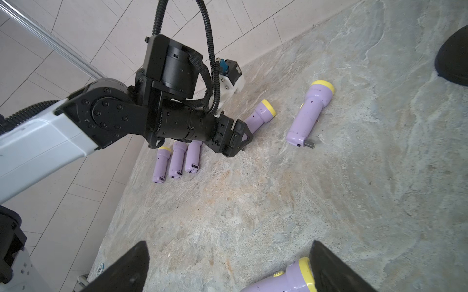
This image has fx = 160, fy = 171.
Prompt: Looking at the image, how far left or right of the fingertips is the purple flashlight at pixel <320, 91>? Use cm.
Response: 17.4 centimetres right

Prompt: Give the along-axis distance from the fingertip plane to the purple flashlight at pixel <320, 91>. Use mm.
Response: 262 millimetres

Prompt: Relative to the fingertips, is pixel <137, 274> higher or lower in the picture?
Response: lower

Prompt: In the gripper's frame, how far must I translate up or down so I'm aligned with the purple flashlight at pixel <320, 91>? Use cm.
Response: 5.0 centimetres up

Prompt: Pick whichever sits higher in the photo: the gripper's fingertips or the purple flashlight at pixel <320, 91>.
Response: the purple flashlight at pixel <320, 91>

